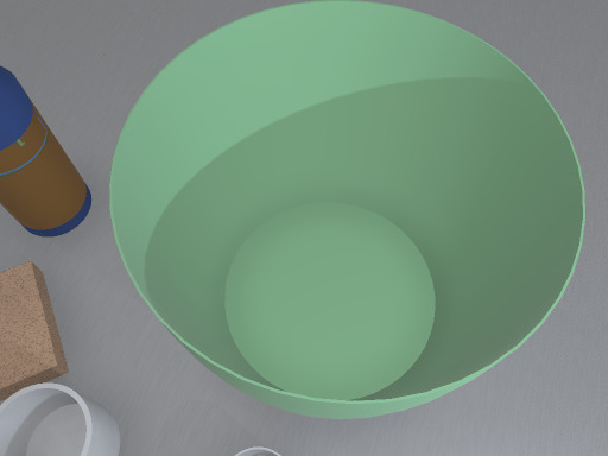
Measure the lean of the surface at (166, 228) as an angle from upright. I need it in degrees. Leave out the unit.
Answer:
9
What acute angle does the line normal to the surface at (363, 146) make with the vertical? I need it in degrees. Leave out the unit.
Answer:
77
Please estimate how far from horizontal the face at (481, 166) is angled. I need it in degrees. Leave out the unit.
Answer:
82
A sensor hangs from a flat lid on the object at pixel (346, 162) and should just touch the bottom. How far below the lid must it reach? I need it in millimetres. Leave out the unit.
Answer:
200
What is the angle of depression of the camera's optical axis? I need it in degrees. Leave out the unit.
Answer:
63
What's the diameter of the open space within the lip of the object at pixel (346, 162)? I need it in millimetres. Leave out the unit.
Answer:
252
